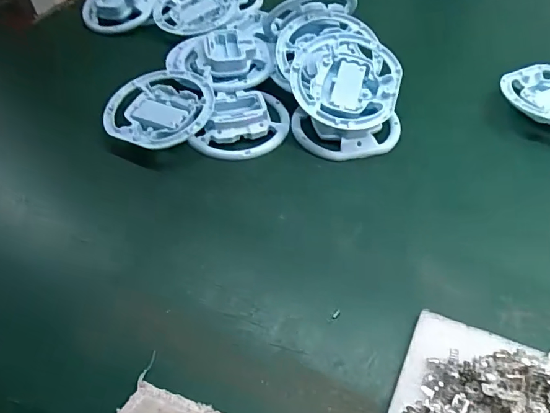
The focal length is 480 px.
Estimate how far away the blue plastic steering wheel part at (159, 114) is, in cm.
46.2
